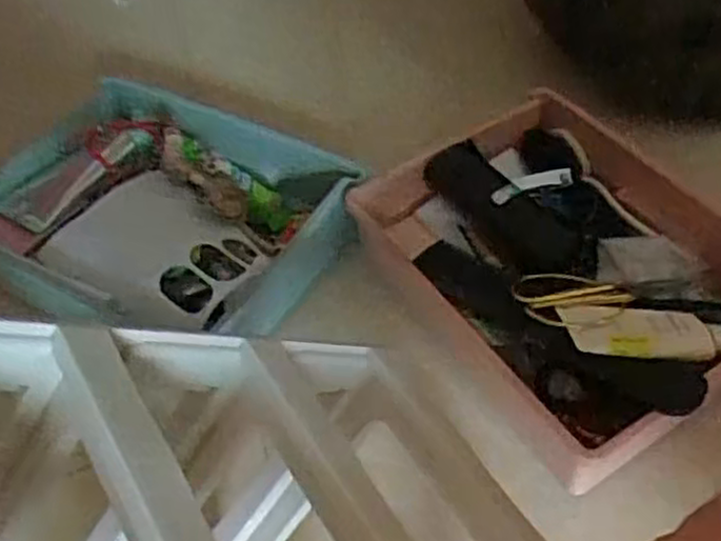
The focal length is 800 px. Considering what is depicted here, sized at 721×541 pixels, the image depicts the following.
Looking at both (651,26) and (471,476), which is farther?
(651,26)

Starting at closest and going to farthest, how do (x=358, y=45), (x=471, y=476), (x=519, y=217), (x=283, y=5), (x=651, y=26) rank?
(x=471, y=476)
(x=519, y=217)
(x=651, y=26)
(x=283, y=5)
(x=358, y=45)

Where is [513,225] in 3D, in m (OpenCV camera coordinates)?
(0.104, -0.031, 0.543)

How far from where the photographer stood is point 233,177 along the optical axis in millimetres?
628

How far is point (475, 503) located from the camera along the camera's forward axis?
0.337 meters

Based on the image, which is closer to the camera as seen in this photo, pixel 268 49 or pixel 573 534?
pixel 573 534

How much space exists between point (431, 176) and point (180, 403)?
291 millimetres

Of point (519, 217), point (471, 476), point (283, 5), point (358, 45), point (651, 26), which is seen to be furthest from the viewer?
point (358, 45)

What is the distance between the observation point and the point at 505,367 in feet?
1.516

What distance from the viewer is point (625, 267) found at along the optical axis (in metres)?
0.523

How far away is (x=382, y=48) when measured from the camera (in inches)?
48.94

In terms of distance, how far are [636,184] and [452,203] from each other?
0.132 metres

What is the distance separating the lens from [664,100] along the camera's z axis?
783 mm

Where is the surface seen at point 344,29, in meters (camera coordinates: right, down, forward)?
(-0.025, -0.390, 1.293)

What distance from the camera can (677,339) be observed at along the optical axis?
0.461 meters

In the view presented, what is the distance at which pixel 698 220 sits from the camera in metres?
0.535

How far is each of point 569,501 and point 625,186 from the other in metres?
0.229

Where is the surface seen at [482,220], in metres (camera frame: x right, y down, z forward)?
(0.086, -0.035, 0.559)

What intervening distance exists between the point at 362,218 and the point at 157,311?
15.1cm

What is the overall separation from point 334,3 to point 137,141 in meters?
0.649

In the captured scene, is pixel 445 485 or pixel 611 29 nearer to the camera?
pixel 445 485

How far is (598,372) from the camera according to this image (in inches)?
19.52

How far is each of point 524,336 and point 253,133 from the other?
0.862ft
